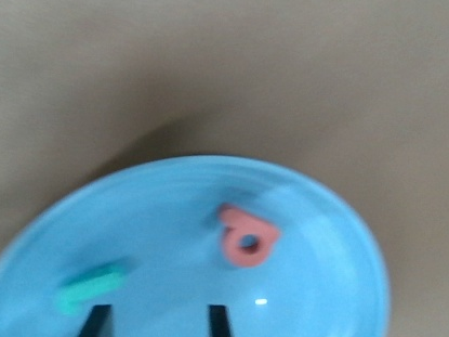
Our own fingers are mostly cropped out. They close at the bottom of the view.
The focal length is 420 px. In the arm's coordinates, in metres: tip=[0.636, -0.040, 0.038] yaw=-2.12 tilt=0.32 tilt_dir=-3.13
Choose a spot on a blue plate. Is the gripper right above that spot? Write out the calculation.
Blue plate: at (130, 243)
Where the gripper would land: (149, 274)
Error right in the picture ≈ -0.008 m
Error up in the picture ≈ 0.017 m
Picture right, in the arm's axes = (cos(yaw), sin(yaw)) = (cos(-2.12), sin(-2.12)) = (-0.522, -0.853)
Picture up, in the arm's axes = (-sin(yaw), cos(yaw)) = (0.853, -0.522)
Move = error right × picture right + error up × picture up = -0.008 × (-0.522, -0.853) + 0.017 × (0.853, -0.522) = (0.019, -0.002) m
New position = tip + move = (0.636, -0.040) + (0.019, -0.002) = (0.655, -0.042) m
Distance to move = √(0.019² + (-0.002)²) = 0.019 m
Lined up (within 0.02 m)? 0.019 < 0.02, so yes
